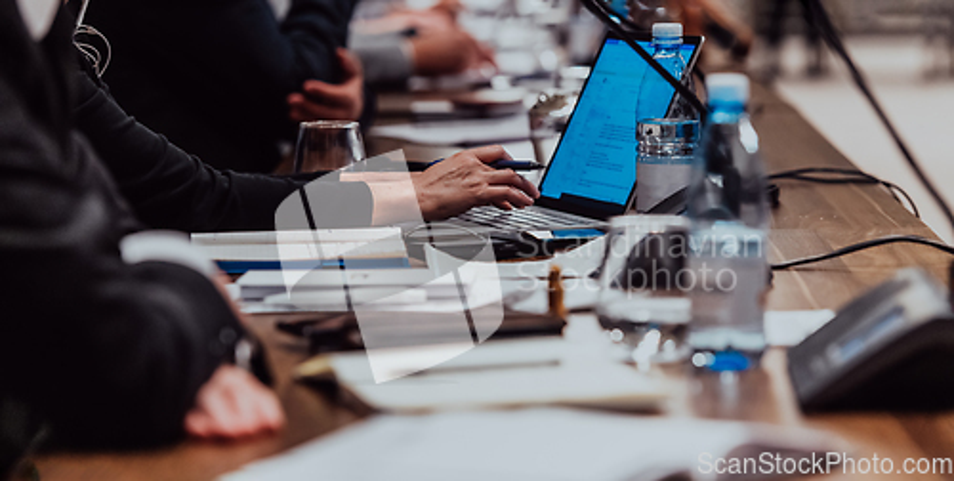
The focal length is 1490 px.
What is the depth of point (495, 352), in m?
1.071
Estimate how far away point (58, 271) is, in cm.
94.2
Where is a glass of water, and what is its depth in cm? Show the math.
Location: (647, 287)
Opposite edges: (643, 216), (651, 363)
Span in pixels = √((651 - 643)² + (363 - 216)²) = 147 px
Real span ≈ 11.3 cm
Distance = focal length · real span / span in pixels = 1490 · 11.3 / 147 = 114.5 cm
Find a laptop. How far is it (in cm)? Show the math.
Location: (594, 147)
Opposite edges: (533, 230), (685, 37)
Span in pixels = √((685 - 533)² + (230 - 37)²) = 246 px
Real span ≈ 24.4 cm
Distance = focal length · real span / span in pixels = 1490 · 24.4 / 246 = 147.8 cm
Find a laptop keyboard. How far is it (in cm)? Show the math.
Location: (523, 218)
Opposite edges: (456, 216), (598, 222)
Span in pixels = √((598 - 456)² + (222 - 216)²) = 142 px
Real span ≈ 13.6 cm
Distance = focal length · real span / span in pixels = 1490 · 13.6 / 142 = 142.7 cm
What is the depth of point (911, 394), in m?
1.015
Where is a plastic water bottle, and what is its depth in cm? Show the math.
Location: (729, 231)
Opposite edges: (725, 369), (729, 75)
Span in pixels = √((729 - 725)² + (369 - 75)²) = 294 px
Real span ≈ 21.2 cm
Distance = focal length · real span / span in pixels = 1490 · 21.2 / 294 = 107.4 cm
